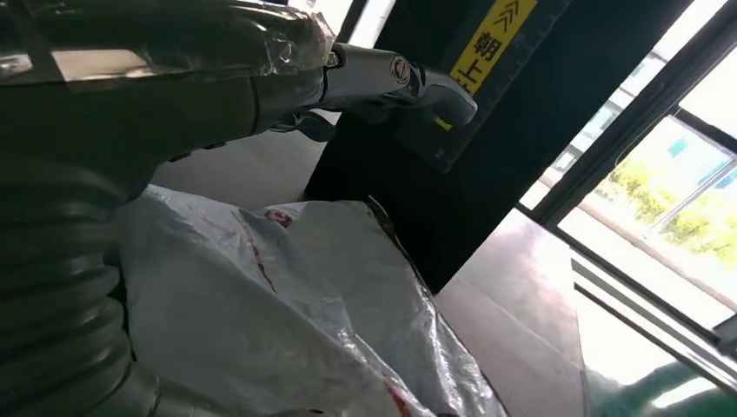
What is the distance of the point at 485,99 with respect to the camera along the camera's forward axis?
0.778ft

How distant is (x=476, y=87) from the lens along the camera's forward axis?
23.7cm

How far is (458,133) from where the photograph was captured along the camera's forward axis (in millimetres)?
252
